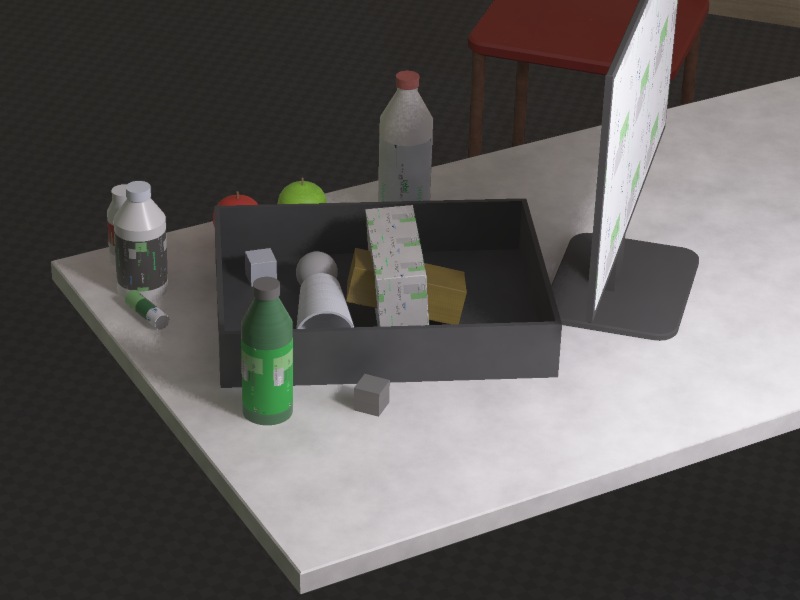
**What's the spatial distance between the battery at x=147, y=309 and the cube at x=260, y=264?**
0.16 meters

**I'm wondering how far pixel x=352, y=274 is from pixel x=778, y=208.**
0.66 meters

**Along the viewing direction, how far away is the battery at x=147, y=309?**
2.65 meters

**I'd like the distance from the camera to the monitor at x=624, y=164.**
2.54 meters

**how far away is the monitor at x=624, y=164 from the bottle at x=405, y=144**
0.37 meters

**depth of the cube at x=260, y=264**
2.72 meters

**What distance separates pixel x=288, y=229 from pixel x=110, y=253?**
0.23 meters

